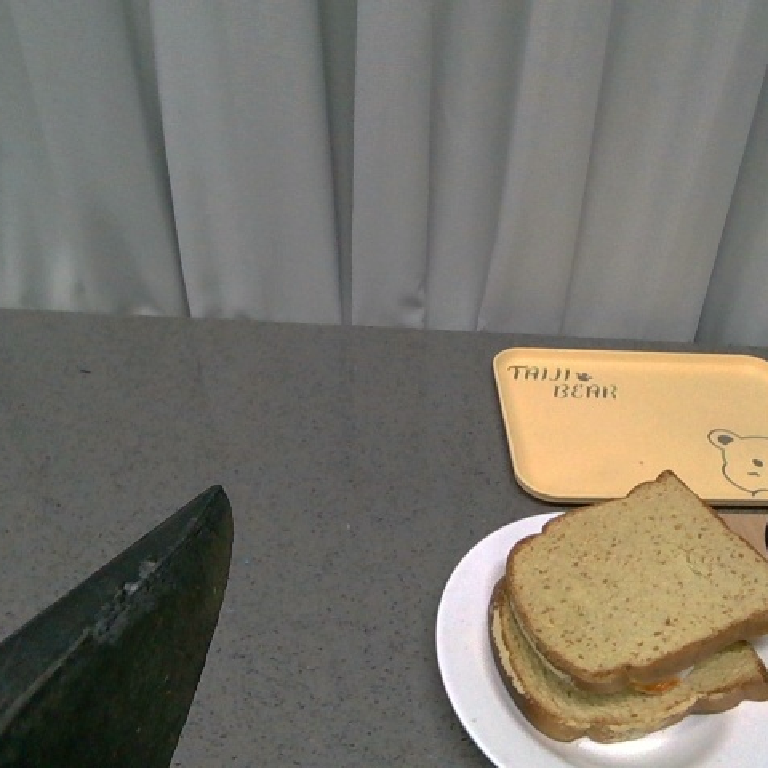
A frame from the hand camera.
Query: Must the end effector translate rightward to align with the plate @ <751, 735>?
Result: Yes.
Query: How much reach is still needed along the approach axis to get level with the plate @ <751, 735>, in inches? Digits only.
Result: 4.6
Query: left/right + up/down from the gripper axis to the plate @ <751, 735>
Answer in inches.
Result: right by 6.1; down by 9.9
